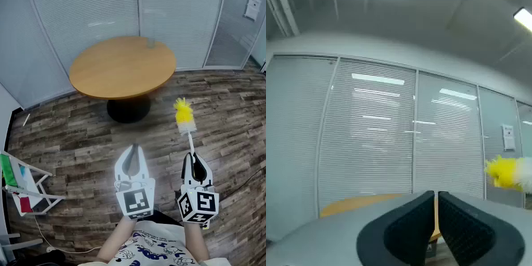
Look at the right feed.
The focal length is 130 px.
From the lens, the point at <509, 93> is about 1.97 m away.
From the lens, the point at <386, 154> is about 1.49 m away.
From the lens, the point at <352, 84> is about 1.57 m away.
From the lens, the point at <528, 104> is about 2.06 m away.
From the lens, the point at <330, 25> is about 1.65 m away.
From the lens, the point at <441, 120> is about 1.65 m away.
